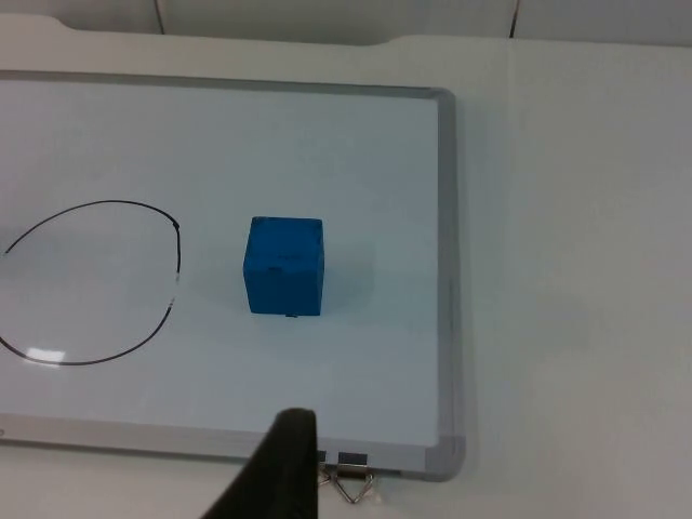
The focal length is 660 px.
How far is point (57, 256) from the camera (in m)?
0.507
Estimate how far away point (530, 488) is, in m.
0.391
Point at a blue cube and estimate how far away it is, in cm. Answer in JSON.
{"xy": [284, 267], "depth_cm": 42.6}
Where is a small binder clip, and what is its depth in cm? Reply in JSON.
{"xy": [351, 484], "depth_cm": 39.4}
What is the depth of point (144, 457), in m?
0.407
